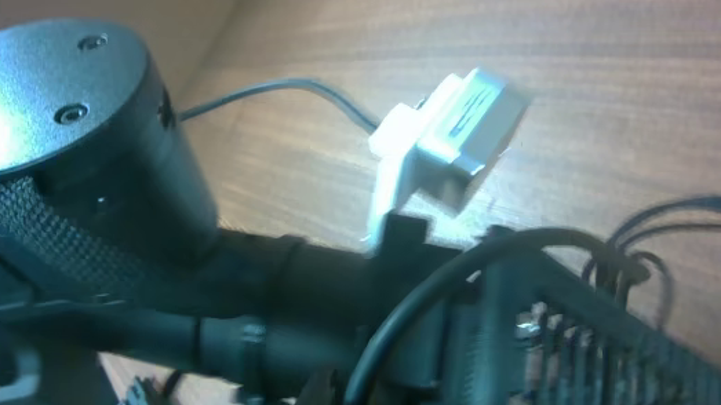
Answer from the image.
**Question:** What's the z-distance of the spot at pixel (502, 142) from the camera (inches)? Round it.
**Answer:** 6

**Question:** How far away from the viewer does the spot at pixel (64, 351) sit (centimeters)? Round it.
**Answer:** 15

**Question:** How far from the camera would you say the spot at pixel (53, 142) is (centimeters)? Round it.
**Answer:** 9

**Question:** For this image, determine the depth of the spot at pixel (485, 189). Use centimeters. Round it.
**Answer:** 38

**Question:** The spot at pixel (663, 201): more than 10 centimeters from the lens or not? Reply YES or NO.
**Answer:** YES

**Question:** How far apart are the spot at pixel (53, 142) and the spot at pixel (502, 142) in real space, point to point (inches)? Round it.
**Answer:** 5

